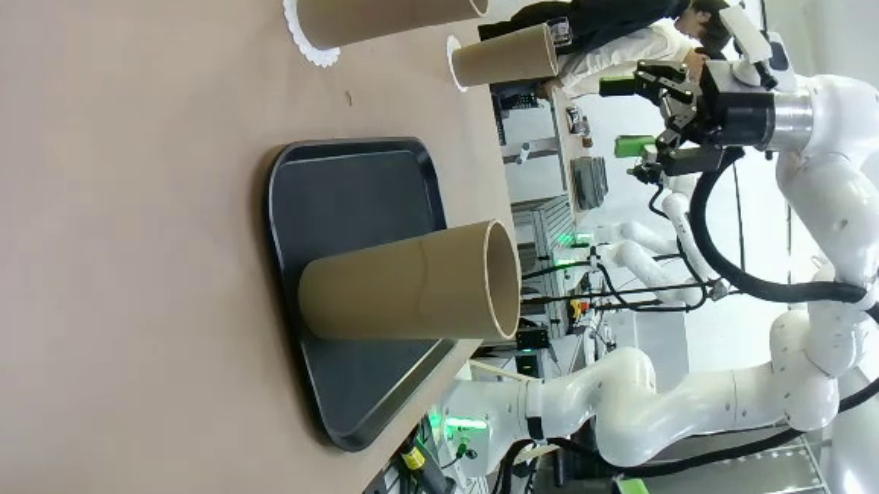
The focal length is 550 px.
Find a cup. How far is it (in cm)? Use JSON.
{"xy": [444, 285], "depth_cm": 36.5}
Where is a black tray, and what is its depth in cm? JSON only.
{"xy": [336, 196], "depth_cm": 47.8}
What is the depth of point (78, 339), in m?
0.229
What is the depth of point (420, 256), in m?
0.380
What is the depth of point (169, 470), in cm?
27.9
